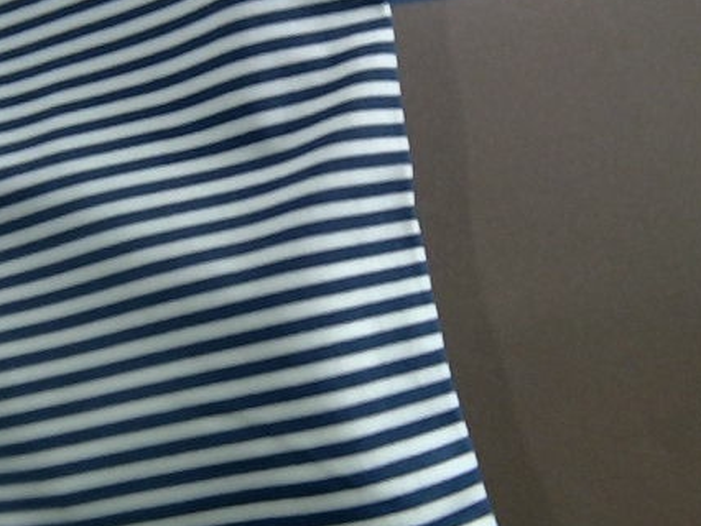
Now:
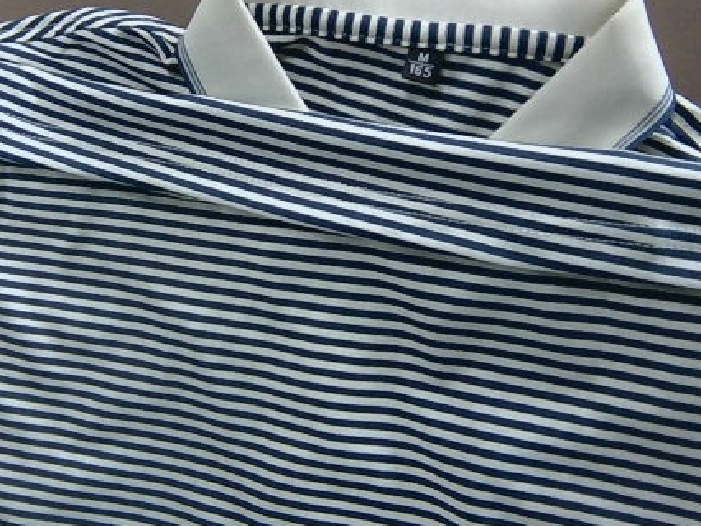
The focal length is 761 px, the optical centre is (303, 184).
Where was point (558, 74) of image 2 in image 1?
out of view
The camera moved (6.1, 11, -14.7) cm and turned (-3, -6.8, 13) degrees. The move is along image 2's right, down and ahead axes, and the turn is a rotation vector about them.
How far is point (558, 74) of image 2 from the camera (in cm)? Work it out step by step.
In image 1: out of view, so can't triangulate
Depth by eye ≈ 27.1 cm
